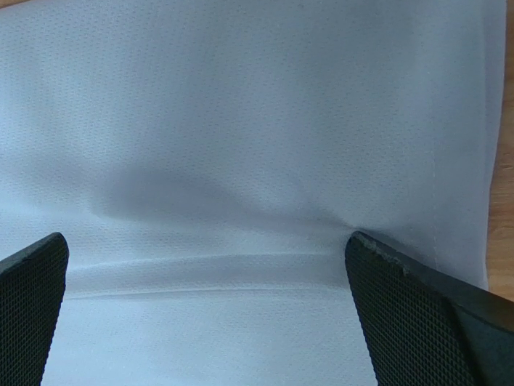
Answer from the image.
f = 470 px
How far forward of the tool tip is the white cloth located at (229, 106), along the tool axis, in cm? 2.6
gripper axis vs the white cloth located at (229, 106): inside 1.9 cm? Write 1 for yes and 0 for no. 0
